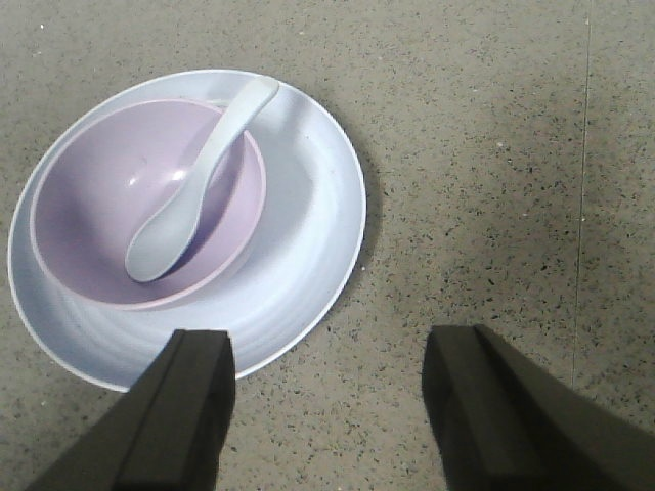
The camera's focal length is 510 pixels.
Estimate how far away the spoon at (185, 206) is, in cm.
31.4
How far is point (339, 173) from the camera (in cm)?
33.6
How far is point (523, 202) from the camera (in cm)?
33.5
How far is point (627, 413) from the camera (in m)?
0.276
